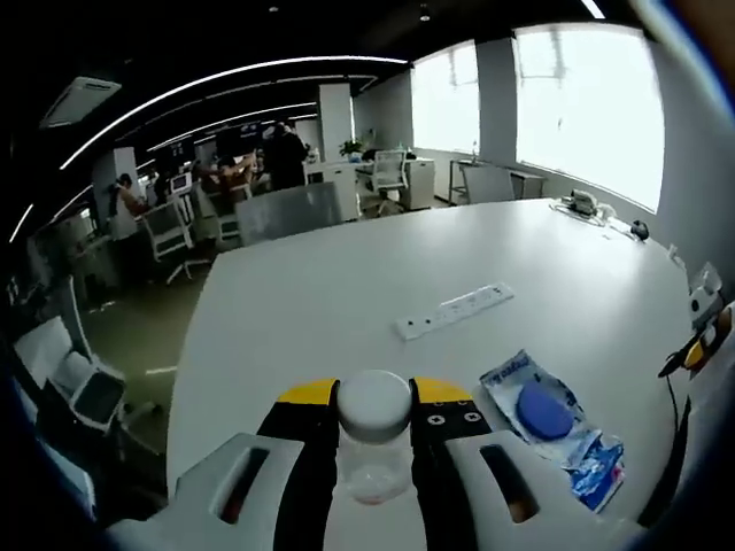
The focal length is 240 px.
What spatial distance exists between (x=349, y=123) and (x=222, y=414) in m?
5.716

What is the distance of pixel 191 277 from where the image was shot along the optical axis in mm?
2161

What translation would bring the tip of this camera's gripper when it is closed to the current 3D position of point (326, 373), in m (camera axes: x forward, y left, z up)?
(0.229, 0.073, -0.107)

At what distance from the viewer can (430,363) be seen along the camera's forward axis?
35.9 cm

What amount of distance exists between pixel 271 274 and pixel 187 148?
3285 millimetres

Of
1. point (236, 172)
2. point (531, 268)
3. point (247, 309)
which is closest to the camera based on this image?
point (247, 309)

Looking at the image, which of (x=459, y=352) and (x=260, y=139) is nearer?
(x=459, y=352)

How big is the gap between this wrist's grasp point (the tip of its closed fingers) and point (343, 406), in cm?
3.9

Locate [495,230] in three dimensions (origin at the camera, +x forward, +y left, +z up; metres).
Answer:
(0.810, -0.447, 0.159)

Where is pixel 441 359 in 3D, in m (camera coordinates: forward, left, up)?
(0.363, -0.108, -0.139)

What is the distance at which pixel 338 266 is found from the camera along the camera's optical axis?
2.100 ft

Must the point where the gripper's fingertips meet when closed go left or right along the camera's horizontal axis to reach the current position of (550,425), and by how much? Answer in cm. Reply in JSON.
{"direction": "right", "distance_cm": 24.1}

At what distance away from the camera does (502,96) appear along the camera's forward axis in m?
2.020

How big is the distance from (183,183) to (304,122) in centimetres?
375.2

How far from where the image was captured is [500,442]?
0.052m

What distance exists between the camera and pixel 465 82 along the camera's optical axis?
2425mm

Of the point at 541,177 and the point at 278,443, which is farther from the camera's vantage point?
the point at 541,177

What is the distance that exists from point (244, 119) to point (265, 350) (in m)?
6.226

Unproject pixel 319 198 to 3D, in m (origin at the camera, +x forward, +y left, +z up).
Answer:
(0.957, 0.227, 0.311)

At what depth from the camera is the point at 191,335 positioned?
41.5 centimetres

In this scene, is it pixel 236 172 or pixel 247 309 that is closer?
pixel 247 309

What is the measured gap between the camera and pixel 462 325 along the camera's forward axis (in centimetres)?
42.7

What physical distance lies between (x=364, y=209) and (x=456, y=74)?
2.568 metres

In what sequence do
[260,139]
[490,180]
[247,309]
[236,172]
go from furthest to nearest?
[260,139], [236,172], [490,180], [247,309]

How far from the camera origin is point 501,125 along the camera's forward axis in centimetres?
222.9

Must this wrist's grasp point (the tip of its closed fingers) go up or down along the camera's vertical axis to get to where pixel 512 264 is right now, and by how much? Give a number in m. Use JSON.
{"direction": "up", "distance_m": 0.074}

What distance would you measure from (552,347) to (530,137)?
106.31 inches
